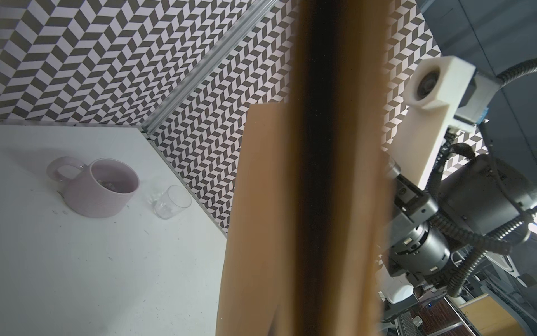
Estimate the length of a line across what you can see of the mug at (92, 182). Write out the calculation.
Real size ~ 11.1 cm
Opposite edges: (91, 217), (93, 161)
Apparent size = sqrt((93 - 91)**2 + (217 - 161)**2) = 56 px
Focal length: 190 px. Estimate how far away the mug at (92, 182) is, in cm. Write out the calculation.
Depth = focal length * real size / apparent size = 190 * 11.1 / 56 = 37.7 cm
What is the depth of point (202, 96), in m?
0.666
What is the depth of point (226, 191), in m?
0.740
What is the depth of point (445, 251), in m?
0.182
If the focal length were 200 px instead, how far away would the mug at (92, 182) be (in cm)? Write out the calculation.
Depth = focal length * real size / apparent size = 200 * 11.1 / 56 = 39.6 cm
